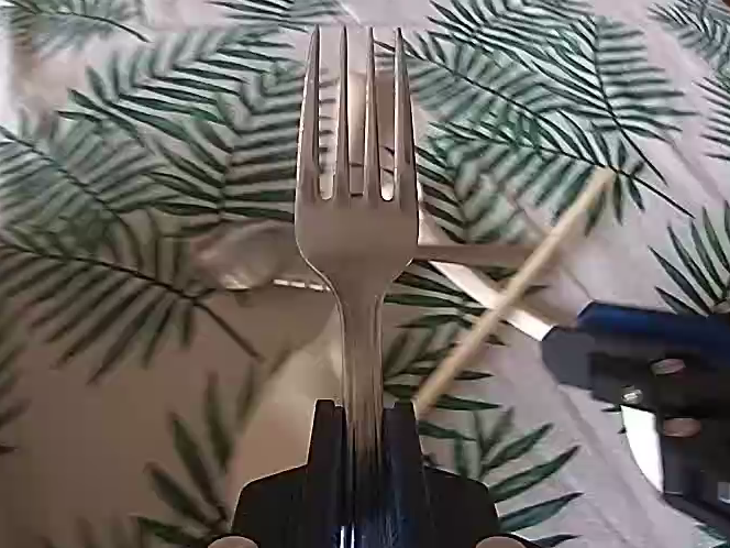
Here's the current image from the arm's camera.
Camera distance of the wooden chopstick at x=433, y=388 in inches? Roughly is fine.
9
